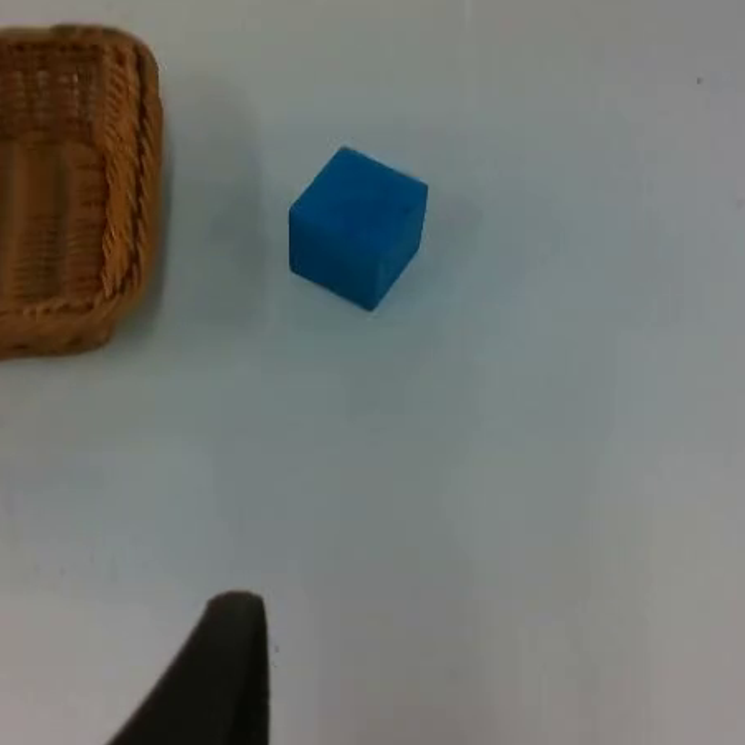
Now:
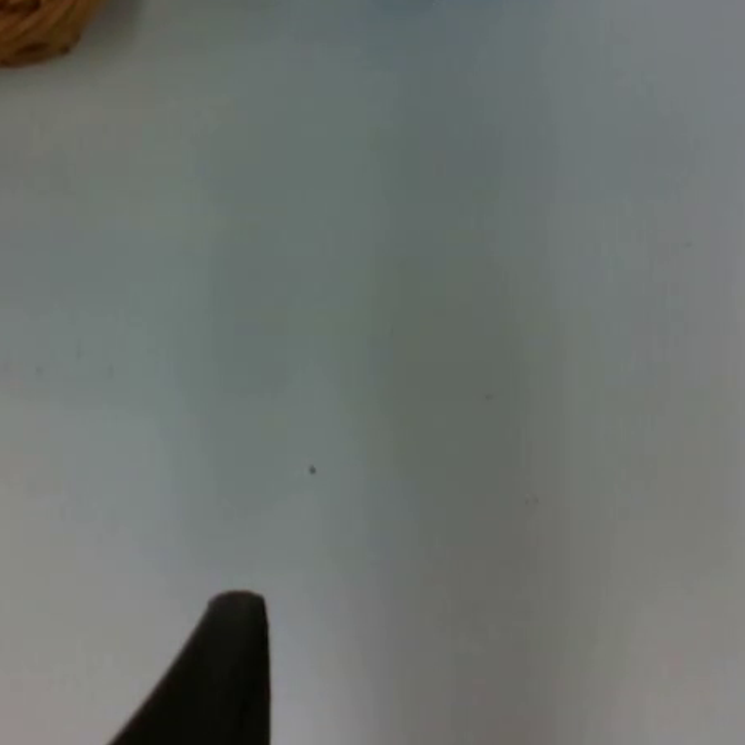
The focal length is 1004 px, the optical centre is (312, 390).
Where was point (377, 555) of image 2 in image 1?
[328, 727]
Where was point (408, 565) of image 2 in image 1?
[354, 735]
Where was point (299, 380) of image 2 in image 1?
[267, 584]
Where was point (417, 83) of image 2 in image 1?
[357, 370]
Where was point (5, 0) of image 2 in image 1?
[68, 304]
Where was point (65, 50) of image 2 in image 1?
[99, 345]
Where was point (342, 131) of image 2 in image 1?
[302, 402]
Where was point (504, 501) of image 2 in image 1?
[431, 681]
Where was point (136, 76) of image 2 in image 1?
[150, 364]
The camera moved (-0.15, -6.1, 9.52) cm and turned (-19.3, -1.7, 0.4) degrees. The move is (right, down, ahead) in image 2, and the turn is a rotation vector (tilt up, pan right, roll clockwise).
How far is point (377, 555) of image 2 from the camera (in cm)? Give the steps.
In image 1: (328, 727)
Lens distortion: small
Without the rotation = (328, 727) rotated by (19.3, 1.7, -0.4) degrees = (358, 377)
Parallax in y = 377 - 555 = -178 px
Pixels from centre = 377 - 390 = -13 px
Depth = (focal length · move down - pixels from centre · move ahead) / parallax = (1004 · (-6.1) - (-13) · 9.52) / (-178) = (-6124.4 - (-123.76)) / (-178) = -6000.64 / (-178) = 33.7 cm
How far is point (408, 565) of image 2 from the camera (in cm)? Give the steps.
In image 1: (354, 735)
Lens distortion: small
Without the rotation = (354, 735) rotated by (19.3, 1.7, -0.4) degrees = (382, 384)
Parallax in y = 384 - 565 = -181 px
Pixels from centre = 384 - 390 = -6 px
Depth = (focal length · move down - pixels from centre · move ahead) / parallax = (1004 · (-6.1) - (-6) · 9.52) / (-181) = (-6124.4 - (-57.12)) / (-181) = -6067.28 / (-181) = 33.5 cm
